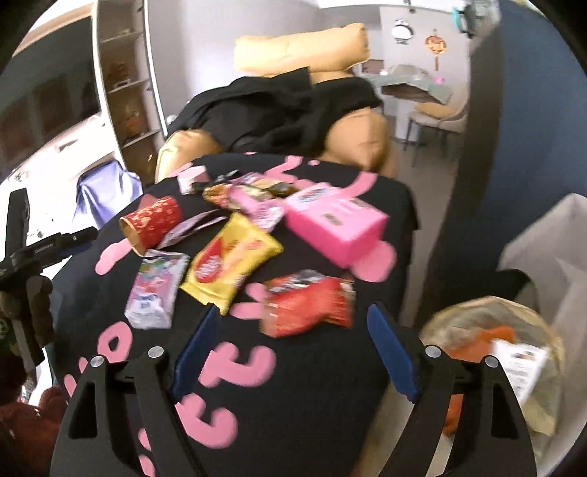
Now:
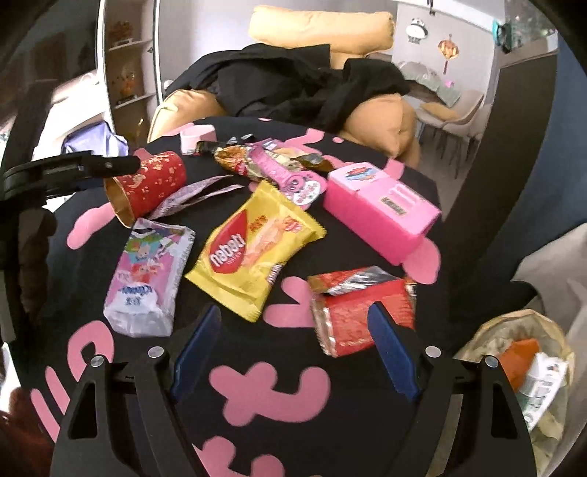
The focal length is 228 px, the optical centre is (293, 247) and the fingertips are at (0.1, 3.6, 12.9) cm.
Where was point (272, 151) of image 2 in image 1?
[249, 185]
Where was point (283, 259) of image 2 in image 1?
[248, 270]
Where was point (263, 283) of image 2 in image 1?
[231, 288]
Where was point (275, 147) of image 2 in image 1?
[253, 180]
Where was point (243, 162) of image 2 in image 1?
[225, 198]
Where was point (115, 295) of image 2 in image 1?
[132, 302]
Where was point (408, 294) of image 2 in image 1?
[343, 290]
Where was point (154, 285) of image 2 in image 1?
[159, 294]
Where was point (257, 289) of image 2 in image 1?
[227, 293]
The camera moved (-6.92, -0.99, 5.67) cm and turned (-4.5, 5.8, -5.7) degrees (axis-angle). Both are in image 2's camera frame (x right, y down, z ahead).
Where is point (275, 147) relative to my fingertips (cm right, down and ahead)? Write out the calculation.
Same point in image 1: (253, 180)
Lens distortion: small
With the camera's turn undone = (253, 180) rotated by (4.5, -5.8, 5.7) degrees = (235, 153)
Parallax in x = 235 - 275 = -40 px
Pixels from centre = 235 - 293 = -58 px
Depth = (focal length · move right - pixels from centre · move ahead) / parallax = (228 · (-6.92) - (-58) · 5.67) / (-40) = (-1577.76 - (-328.86)) / (-40) = -1248.9 / (-40) = 31.2 cm
Right of the camera ≈ -2.8 cm
Down from the camera ≈ -14.7 cm
Offset = (right, down, depth) - fingertips = (-2.8, -14.7, 31.2) - (0.1, 3.6, 12.9) = (-2.9, -18.3, 18.3) cm
Between the fingers? no
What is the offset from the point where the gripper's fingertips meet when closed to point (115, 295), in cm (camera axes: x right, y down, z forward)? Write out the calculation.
Same point in image 1: (132, 302)
Lens distortion: significant, but it mostly cancels in the depth
With the camera's turn undone = (132, 302) rotated by (4.5, -5.8, 5.7) degrees = (93, 269)
Parallax in y = 269 - 295 = -26 px
Pixels from centre = 269 - 247 = 22 px
Depth = (focal length · move down - pixels from centre · move ahead) / parallax = (228 · (-0.99) - 22 · 5.67) / (-26) = (-225.72 - 124.74) / (-26) = -350.46 / (-26) = 13.5 cm
Right of the camera ≈ -14.1 cm
Down from the camera ≈ 3.8 cm
Offset = (right, down, depth) - fingertips = (-14.1, 3.8, 13.5) - (0.1, 3.6, 12.9) = (-14.2, 0.2, 0.6) cm
Between the fingers? no
